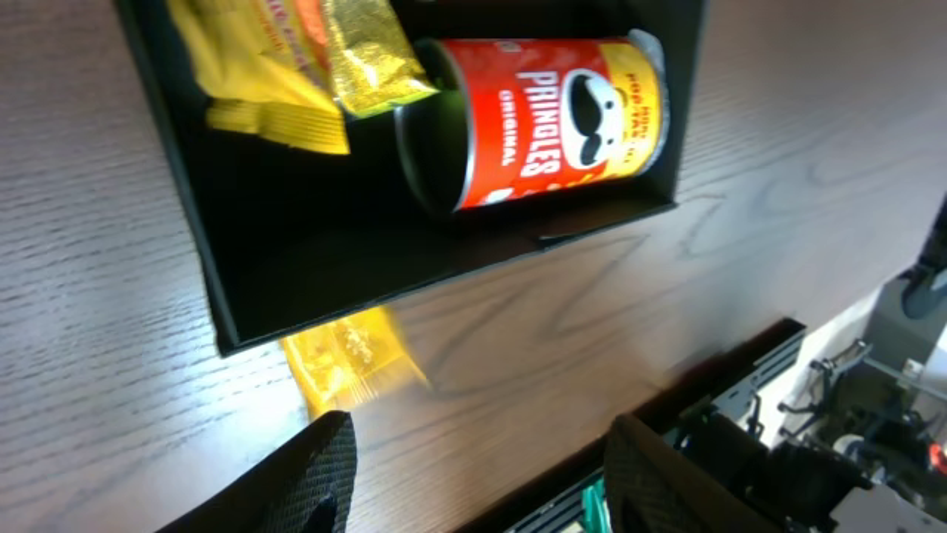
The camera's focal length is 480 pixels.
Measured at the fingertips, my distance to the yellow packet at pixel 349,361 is 18.3 cm.
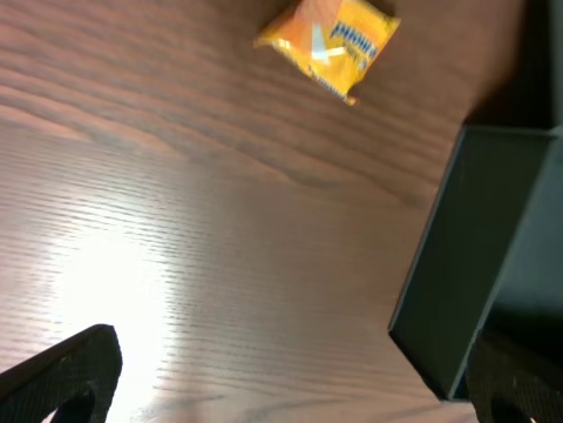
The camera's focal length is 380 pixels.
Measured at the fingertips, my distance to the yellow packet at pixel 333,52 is 18.4 cm.
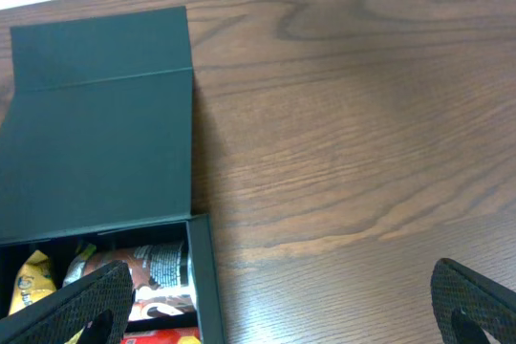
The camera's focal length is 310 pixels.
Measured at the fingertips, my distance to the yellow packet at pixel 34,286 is 29.2 cm.
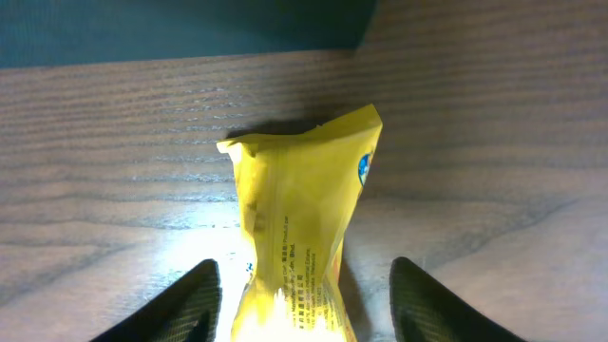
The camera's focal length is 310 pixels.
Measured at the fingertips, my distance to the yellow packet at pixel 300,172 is 3.5 cm.
